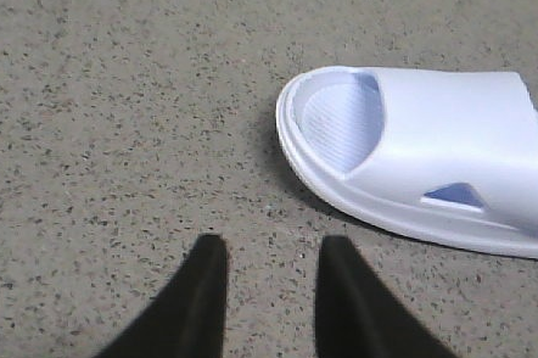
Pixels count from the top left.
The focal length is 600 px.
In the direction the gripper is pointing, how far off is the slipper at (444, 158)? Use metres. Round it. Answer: Something like 0.15 m.
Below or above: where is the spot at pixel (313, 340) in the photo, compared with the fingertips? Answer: The spot at pixel (313, 340) appears below the fingertips in the photo.
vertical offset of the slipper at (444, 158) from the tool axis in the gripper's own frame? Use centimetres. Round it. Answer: Go 5 cm down.
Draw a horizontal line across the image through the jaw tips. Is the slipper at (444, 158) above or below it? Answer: In the image, the slipper at (444, 158) is above the jaw tips.
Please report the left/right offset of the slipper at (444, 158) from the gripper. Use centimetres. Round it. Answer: Approximately 8 cm to the right.
